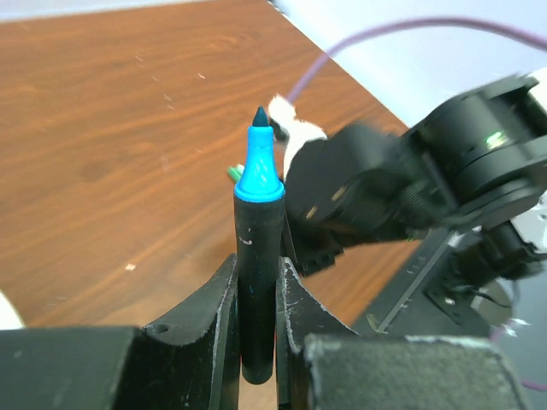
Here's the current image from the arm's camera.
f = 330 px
Of the spot at (x=497, y=266) and the spot at (x=139, y=248), the one sitting further away is the spot at (x=497, y=266).
Straight-line distance, the spot at (x=265, y=321) to the spot at (x=34, y=52): 60.8 cm.
Of the pair the spot at (x=431, y=108) and the spot at (x=44, y=49), the one farther out is the spot at (x=431, y=108).
